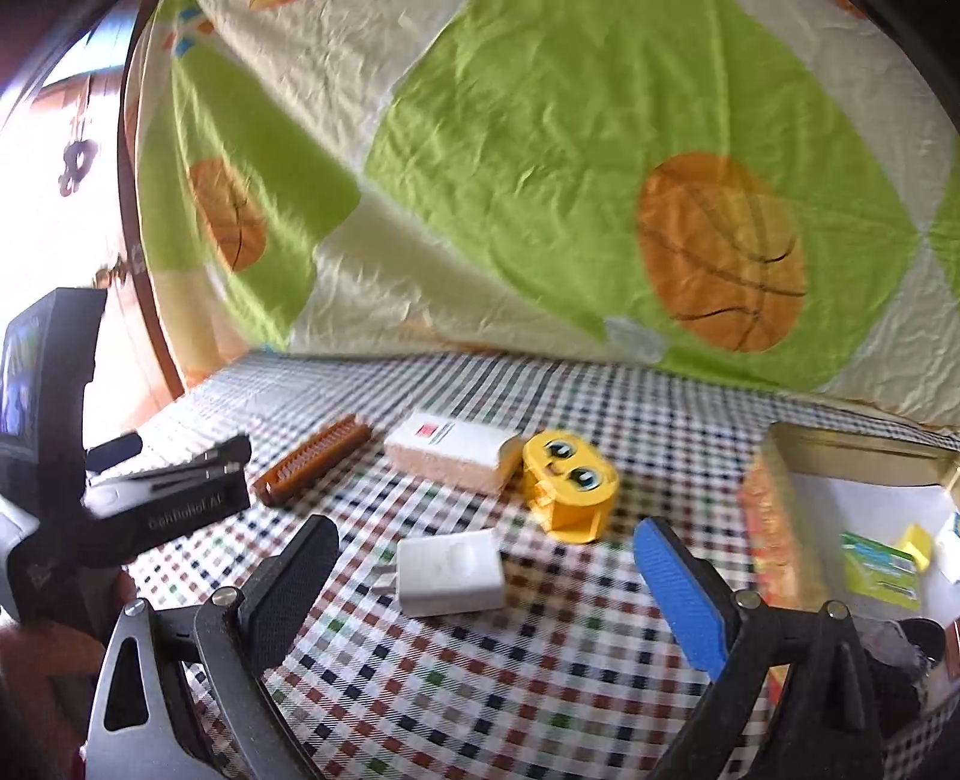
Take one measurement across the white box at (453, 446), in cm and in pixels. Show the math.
Real span: about 4.2 cm
Edges: (444, 484), (460, 420)
Span in the image = sqrt((460 - 444)^2 + (484 - 420)^2) = 66 px
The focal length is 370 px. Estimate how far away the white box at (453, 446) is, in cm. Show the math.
Depth = focal length * real span / span in the image = 370 * 4.2 / 66 = 23.5 cm
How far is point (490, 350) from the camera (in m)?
0.371
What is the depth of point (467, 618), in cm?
15.3
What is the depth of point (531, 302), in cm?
32.3
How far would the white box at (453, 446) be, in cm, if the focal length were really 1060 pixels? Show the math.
Depth = focal length * real span / span in the image = 1060 * 4.2 / 66 = 67.5 cm
